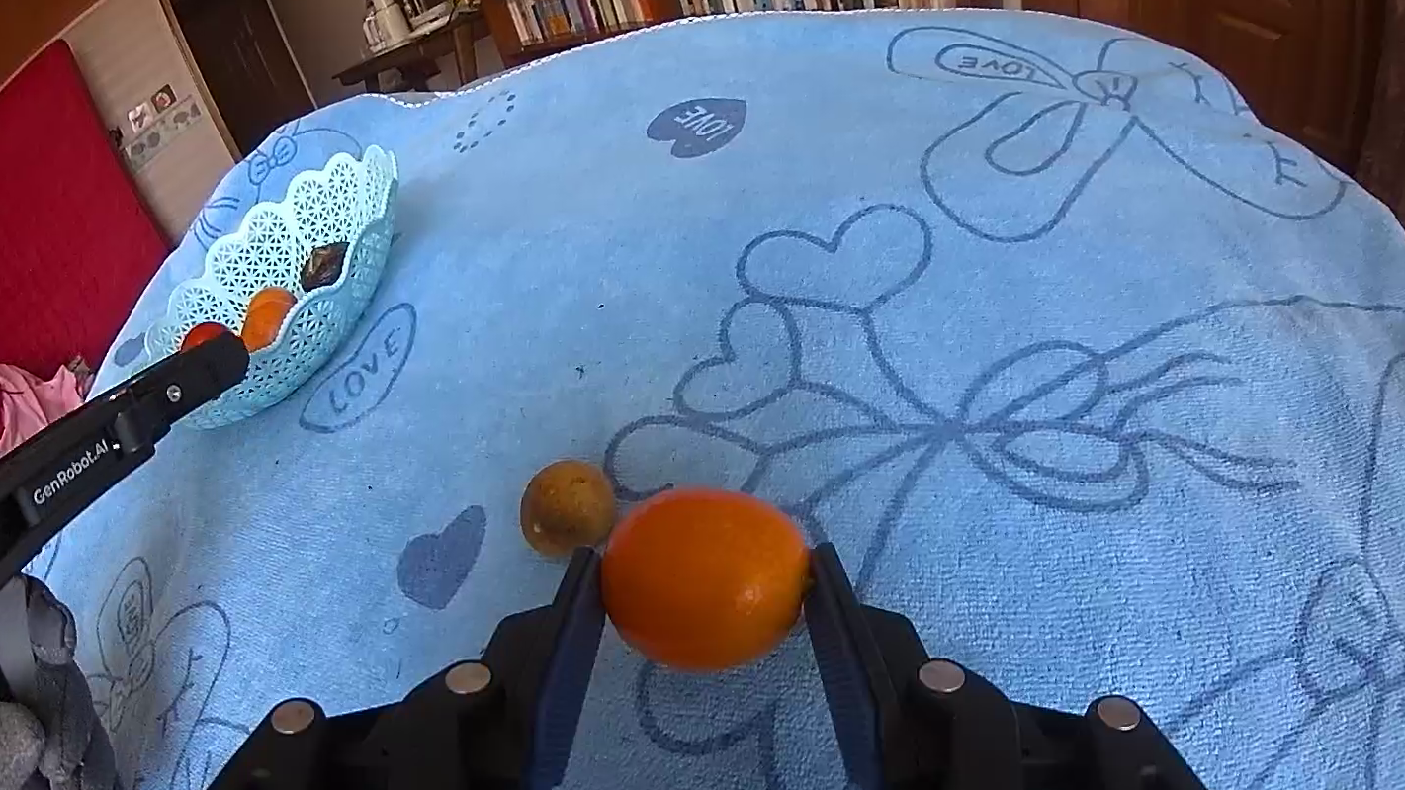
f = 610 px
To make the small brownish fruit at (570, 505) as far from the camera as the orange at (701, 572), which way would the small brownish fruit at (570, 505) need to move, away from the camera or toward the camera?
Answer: toward the camera
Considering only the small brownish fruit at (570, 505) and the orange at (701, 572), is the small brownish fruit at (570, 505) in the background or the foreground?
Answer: the background
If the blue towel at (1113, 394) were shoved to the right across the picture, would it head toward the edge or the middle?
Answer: the edge
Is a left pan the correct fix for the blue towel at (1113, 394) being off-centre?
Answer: no
